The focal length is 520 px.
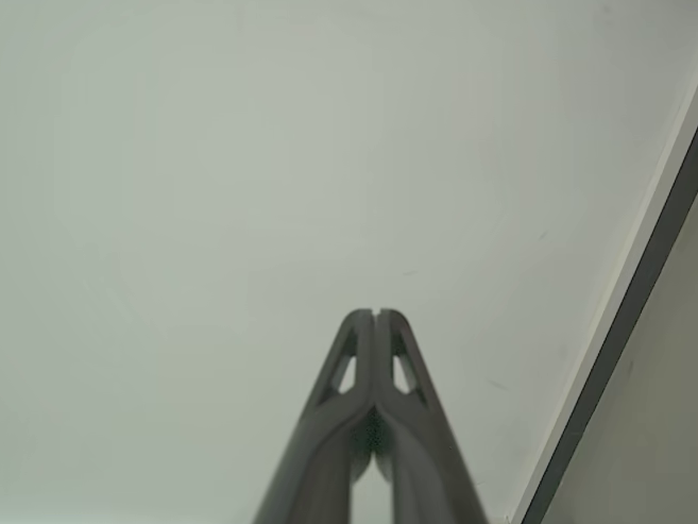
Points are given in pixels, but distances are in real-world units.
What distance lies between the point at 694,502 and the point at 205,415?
731 millimetres

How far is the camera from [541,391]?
84.8cm

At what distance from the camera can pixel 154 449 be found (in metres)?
0.902

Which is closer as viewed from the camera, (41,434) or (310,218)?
(310,218)

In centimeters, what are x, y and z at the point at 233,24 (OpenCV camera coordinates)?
(-12.2, -25.1, 57.1)

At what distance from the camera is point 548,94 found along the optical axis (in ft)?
1.988

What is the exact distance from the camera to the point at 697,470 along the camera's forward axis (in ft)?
2.043

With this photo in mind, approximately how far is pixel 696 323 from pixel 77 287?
84.1 cm

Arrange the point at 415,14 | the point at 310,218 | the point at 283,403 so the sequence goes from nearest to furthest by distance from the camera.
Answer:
the point at 415,14 < the point at 310,218 < the point at 283,403

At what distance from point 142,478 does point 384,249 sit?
0.635 metres

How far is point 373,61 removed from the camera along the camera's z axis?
0.589 metres

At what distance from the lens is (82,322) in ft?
2.506

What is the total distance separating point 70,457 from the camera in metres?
0.908

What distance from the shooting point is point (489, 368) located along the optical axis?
0.820 meters

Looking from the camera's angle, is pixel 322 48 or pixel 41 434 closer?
pixel 322 48

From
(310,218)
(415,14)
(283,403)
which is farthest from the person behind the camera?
(283,403)

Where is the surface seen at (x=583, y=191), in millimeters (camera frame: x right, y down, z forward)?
(308, -93, 668)

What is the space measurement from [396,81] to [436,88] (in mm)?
46

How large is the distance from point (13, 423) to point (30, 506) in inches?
9.10

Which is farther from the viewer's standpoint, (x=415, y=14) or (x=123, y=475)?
(x=123, y=475)

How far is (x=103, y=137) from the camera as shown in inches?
24.90

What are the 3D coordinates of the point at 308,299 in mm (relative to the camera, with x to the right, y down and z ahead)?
(-58, 54, 751)

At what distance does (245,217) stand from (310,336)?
21.0 cm
